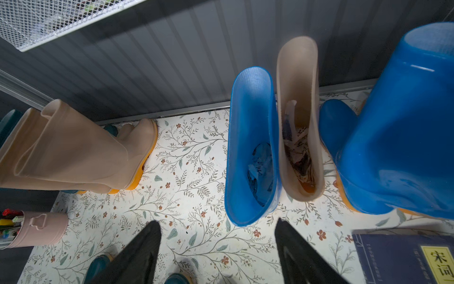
[request] To reach the bright blue rain boot at pixel (390, 148) from the image centre, should the gripper move towards or away from the image's right edge?
[reply] Towards.
[request] Reading the scene right to left like a line of text, which comes first, the bright blue rain boot at pixel (390, 148) or the wall-side beige boot at pixel (76, 153)?
[reply] The bright blue rain boot.
[request] Which side edge, left or right, could the wall-side beige boot at pixel (76, 153) reach only after the longer sideways trip?
[reply] Right.
[request] Making a collage where they overlap and the real depth order is kept, which of the wall-side beige boot at pixel (76, 153) or the bright blue rain boot at pixel (390, 148) goes in front?
[reply] The bright blue rain boot.
[request] Should the photographer's focus distance for the bright blue rain boot at pixel (390, 148) be set farther or nearer compared with that for the wall-side beige boot at pixel (76, 153)?
[reply] Nearer.
[request] Would a small pan to the right move the dark blue book closer to the edge of the picture?
[reply] No.
